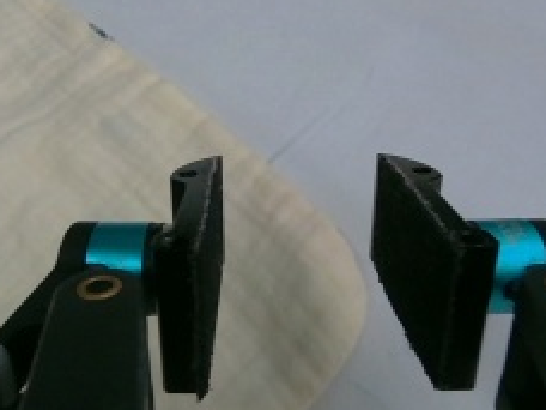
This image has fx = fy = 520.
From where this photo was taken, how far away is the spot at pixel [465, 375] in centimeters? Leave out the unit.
8.1
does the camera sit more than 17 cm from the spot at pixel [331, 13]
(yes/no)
Yes
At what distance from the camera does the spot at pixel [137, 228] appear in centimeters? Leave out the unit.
8.2
